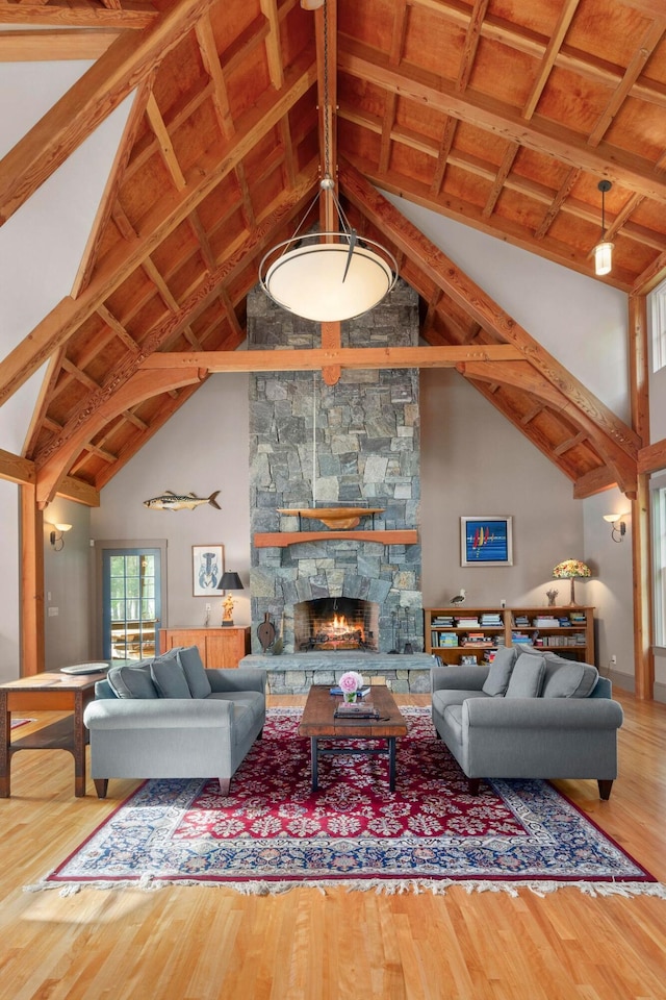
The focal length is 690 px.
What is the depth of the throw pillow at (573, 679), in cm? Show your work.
Endpoints: (544, 678), (598, 678)
True size ~ 35.3 cm
Apparent size = 598 - 544 = 54 px
Distance from the camera = focal length * true size / apparent size = 690 * 35.3 / 54 = 451.1 cm
